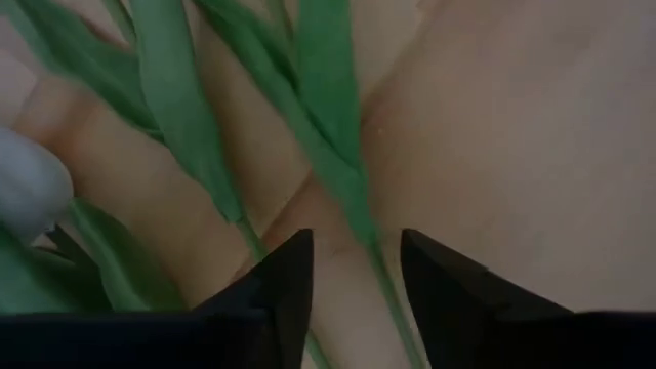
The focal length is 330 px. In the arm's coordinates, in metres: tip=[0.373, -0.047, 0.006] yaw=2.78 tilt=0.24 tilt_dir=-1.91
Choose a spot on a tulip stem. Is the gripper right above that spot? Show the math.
Tulip stem: at (378, 269)
Where the gripper would land: (358, 236)
Offset right in the image ~ 0.008 m
Offset up in the image ~ -0.013 m
Image right, in the arm's axes = (cos(yaw), sin(yaw)) = (cos(2.78), sin(2.78)) = (-0.935, 0.354)
Image up, in the arm's axes = (-sin(yaw), cos(yaw)) = (-0.354, -0.935)
Move = offset right * image right + offset up * image up = 0.008 * (-0.935, 0.354) + (-0.013) * (-0.354, -0.935) = (-0.003, 0.015) m
New position = tip + move = (0.373, -0.047) + (-0.003, 0.015) = (0.370, -0.032) m
Length of the move = sqrt((-0.003)**2 + 0.015**2) = 0.015 m
Lined up (within 0.02 m)? 0.015 < 0.02, so yes
